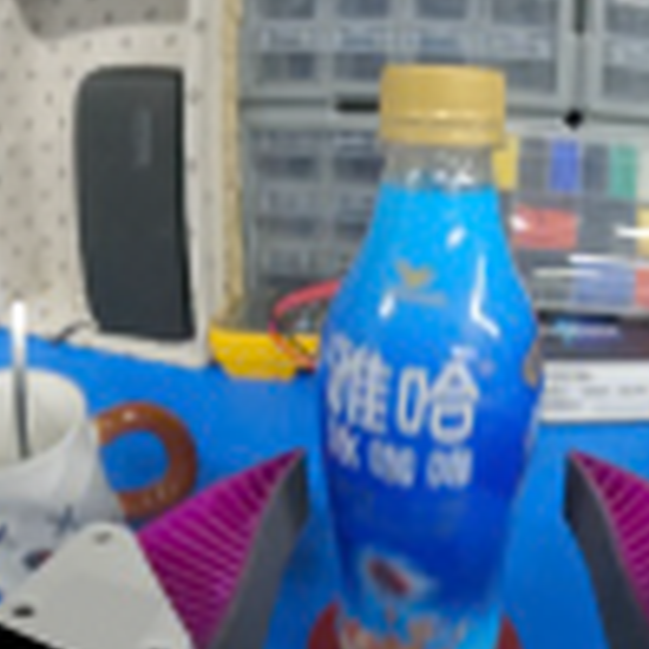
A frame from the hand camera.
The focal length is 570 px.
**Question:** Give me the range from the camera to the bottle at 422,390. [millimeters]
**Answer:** 124mm.

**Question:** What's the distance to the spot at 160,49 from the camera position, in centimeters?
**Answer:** 43.9cm.

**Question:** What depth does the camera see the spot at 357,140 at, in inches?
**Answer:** 17.6in.

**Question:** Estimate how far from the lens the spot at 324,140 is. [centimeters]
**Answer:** 45.4cm.

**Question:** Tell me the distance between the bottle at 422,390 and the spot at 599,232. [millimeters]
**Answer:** 315mm.

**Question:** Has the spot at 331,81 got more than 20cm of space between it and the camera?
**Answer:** Yes.

